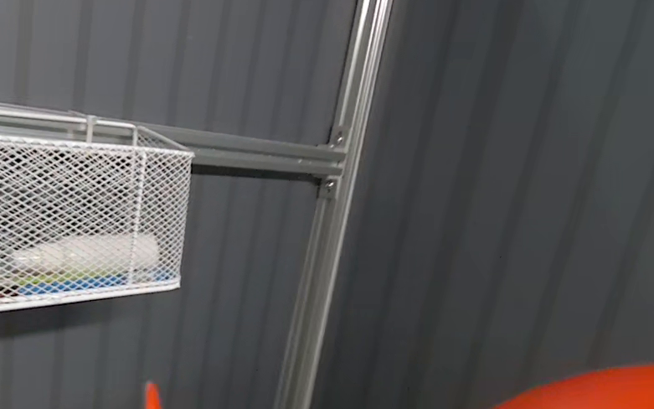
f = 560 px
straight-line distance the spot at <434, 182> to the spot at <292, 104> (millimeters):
200
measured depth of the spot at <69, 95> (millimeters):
478
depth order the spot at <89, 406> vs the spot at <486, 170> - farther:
spot at <486, 170>
